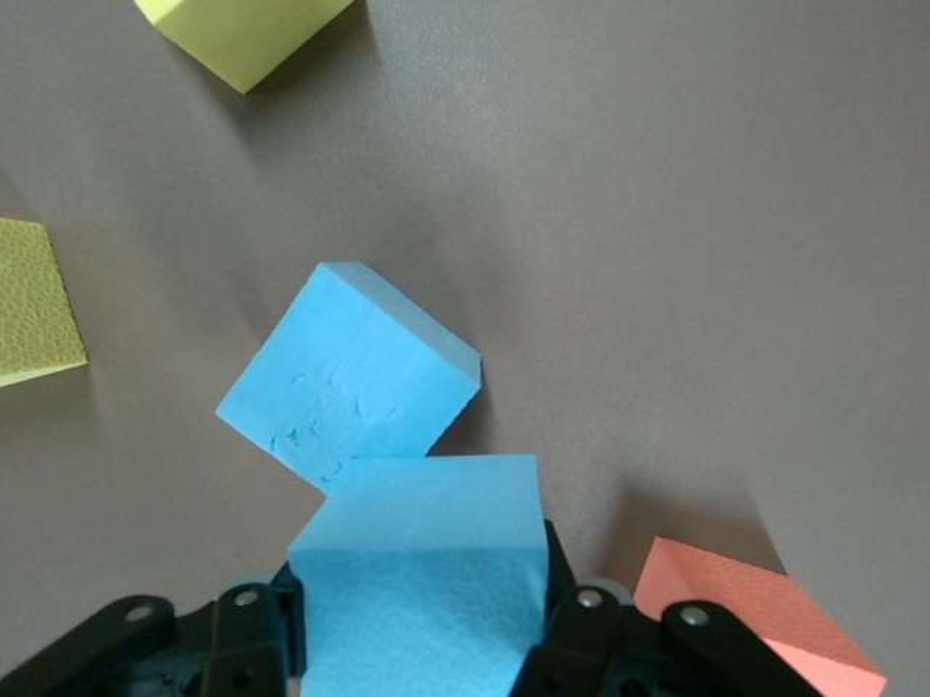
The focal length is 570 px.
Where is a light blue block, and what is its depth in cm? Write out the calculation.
Pixel: (356, 376)
Opposite edges: (274, 329), (433, 442)
Apparent span = sqrt((433 - 274)^2 + (442 - 329)^2) = 195 px
Physical span ≈ 5.9 cm
Depth = focal length * physical span / apparent span = 570 * 5.9 / 195 = 17.2 cm
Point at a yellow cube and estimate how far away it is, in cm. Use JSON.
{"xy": [39, 340], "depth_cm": 21.6}
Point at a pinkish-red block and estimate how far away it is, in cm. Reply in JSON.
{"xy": [773, 606], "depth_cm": 20.5}
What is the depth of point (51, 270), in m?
0.230
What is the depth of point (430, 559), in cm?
11.8
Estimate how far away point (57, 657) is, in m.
0.096
